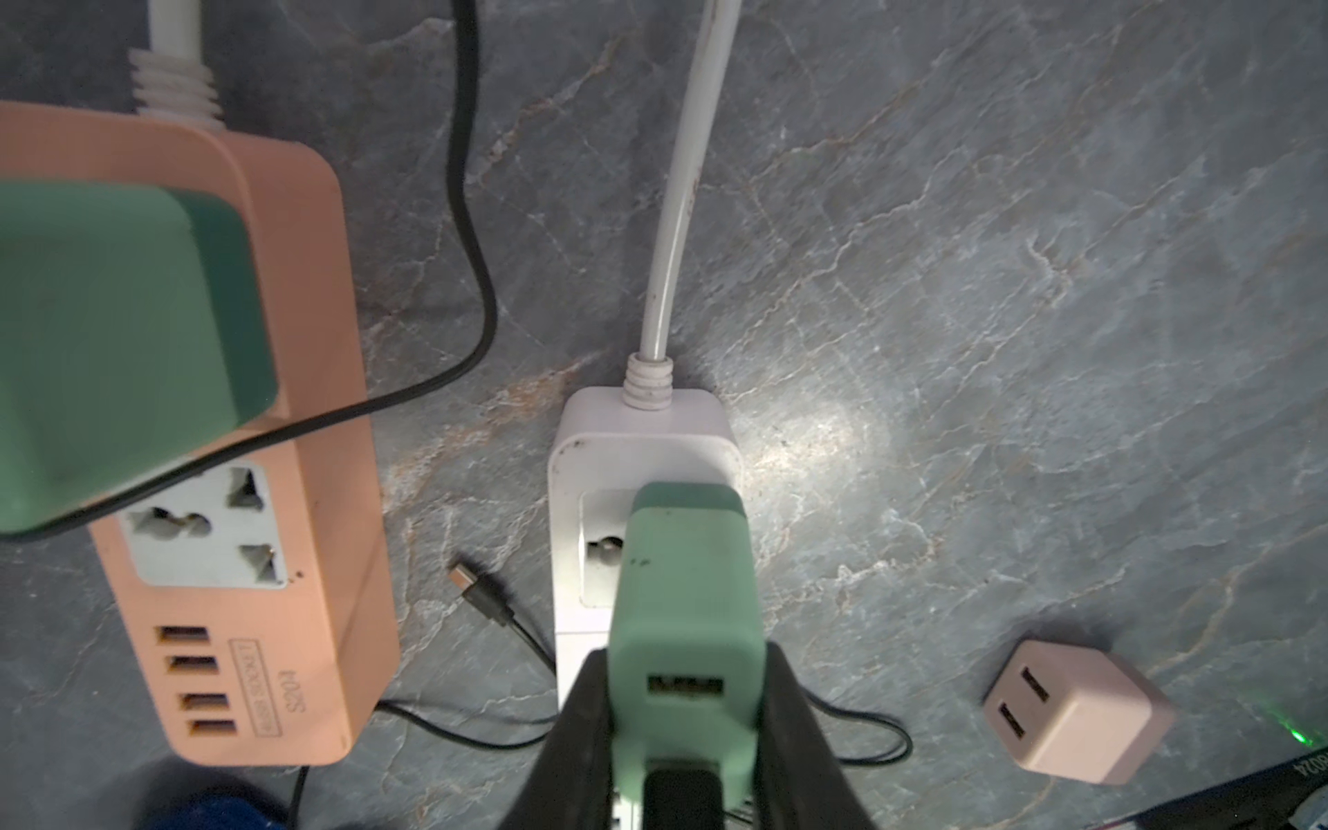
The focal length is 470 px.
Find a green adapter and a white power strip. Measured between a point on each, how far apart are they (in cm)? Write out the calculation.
Green adapter: pixel (685, 632), depth: about 6.9 cm
White power strip: pixel (620, 447), depth: about 11.0 cm
Difference in the image plane: about 2.7 cm
Depth difference = 11.0 - 6.9 = 4.1 cm
Distance = sqrt(difference in the image plane^2 + depth difference^2) = sqrt(2.7^2 + 4.1^2) = 4.9 cm
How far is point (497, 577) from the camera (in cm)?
15.7
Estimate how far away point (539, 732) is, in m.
0.182
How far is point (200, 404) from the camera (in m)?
0.083
